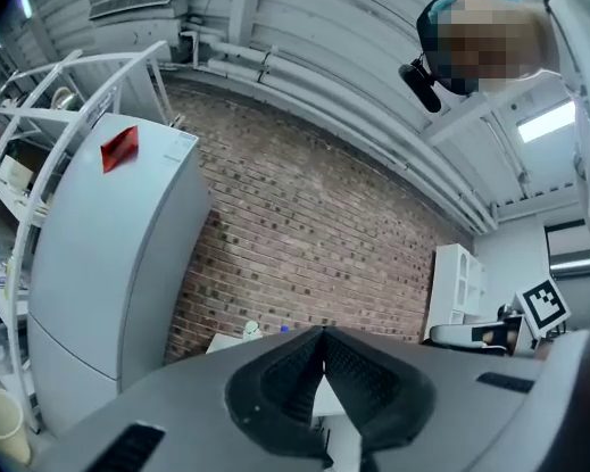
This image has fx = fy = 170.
i need the depth for the point at (465,204)
Measure in m. Roughly is fine. Just the number.
1.52
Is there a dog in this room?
No, there is no dog in view.
Distance between the brick wall @ (316,249) and the point at (348,105) please
Measure in m. Roughly is fine. Just the number.
1.20
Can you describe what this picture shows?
A wide-angle view from a gripper shows an indoor space with a brick wall, a tall grey fridge with a red item on it, white shelving, overhead pipes and part of a person at the top.
The point at (456,332) and the brick wall @ (316,249): how much farther off is the second one? Measure in m. Roughly is fine. Just the number.
1.07
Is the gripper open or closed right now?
It looks closed, with the fingertips together.
